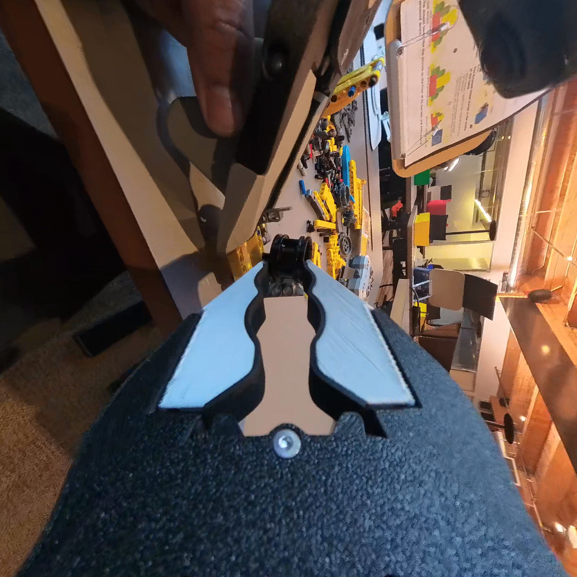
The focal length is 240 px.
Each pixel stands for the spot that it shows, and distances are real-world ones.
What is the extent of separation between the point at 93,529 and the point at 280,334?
21.2 centimetres

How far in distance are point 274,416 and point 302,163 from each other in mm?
275

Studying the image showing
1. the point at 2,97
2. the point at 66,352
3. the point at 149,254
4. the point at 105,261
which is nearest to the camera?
the point at 149,254

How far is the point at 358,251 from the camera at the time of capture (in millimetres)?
460

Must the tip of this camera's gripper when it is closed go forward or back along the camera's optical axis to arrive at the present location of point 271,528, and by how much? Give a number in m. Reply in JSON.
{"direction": "back", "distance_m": 0.112}

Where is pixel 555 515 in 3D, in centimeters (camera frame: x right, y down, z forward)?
(474.7, 403.6, 430.4)

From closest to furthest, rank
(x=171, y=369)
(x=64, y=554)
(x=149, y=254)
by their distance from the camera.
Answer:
1. (x=64, y=554)
2. (x=171, y=369)
3. (x=149, y=254)

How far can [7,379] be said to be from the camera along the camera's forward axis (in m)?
0.551

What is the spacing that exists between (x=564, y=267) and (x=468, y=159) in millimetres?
2929

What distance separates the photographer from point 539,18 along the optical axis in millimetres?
77

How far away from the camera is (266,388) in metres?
0.231

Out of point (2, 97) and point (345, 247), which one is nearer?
point (345, 247)

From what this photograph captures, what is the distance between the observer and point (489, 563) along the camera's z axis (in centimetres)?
3.8

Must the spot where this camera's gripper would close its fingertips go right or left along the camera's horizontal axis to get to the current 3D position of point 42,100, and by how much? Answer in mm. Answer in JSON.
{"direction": "left", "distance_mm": 110}

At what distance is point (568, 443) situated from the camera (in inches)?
127.65

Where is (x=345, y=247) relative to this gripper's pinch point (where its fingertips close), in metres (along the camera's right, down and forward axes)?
(0.093, -0.052, 0.241)

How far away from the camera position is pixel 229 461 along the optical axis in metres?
0.049

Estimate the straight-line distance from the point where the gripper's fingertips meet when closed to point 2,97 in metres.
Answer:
0.776

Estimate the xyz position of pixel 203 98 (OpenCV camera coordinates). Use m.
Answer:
(-0.034, -0.075, 0.095)

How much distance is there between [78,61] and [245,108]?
0.239 ft

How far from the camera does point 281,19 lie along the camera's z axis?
7.1 centimetres

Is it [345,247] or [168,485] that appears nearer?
[168,485]

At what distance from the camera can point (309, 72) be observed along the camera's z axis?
0.088 m

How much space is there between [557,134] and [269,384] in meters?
7.155

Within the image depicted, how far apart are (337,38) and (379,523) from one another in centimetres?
13.7

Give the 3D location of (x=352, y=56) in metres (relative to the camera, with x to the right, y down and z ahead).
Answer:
(0.033, -0.119, 0.124)

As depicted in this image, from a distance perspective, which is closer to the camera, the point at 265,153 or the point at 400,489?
the point at 400,489
